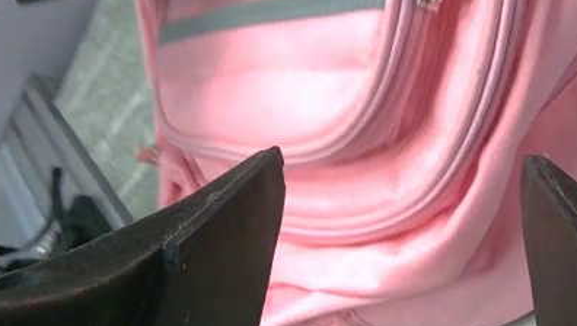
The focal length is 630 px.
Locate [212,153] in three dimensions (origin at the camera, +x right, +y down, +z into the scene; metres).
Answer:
(-0.032, -0.005, 0.292)

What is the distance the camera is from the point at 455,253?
20.3 centimetres

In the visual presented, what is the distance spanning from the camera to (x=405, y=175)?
202mm

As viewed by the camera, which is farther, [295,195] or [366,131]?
[295,195]

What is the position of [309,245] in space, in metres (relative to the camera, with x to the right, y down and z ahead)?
(0.009, 0.030, 0.245)

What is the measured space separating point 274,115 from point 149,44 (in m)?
0.16

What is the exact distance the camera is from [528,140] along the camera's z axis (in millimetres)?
201

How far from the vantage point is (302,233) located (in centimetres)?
24.5

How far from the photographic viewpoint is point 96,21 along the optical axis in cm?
60.5

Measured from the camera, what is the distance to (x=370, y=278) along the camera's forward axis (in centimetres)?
22.1

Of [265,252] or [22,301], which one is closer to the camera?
[22,301]

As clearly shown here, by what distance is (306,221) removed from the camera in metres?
0.24

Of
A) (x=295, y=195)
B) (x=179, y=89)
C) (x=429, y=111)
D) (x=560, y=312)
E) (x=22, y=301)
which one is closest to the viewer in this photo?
(x=22, y=301)

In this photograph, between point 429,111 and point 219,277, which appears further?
point 429,111

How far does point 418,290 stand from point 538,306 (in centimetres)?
9.7

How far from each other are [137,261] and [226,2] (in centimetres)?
21.8

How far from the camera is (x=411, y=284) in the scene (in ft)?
0.70

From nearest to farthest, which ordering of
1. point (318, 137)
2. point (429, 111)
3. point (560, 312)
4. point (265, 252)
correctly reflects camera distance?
point (560, 312) → point (265, 252) → point (429, 111) → point (318, 137)

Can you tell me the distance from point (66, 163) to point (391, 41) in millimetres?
452

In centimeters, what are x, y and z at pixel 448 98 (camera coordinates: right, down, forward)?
(4.9, -1.9, 18.8)

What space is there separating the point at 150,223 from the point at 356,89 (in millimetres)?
109

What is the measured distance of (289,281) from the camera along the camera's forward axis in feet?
0.82

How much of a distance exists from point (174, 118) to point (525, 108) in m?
0.20
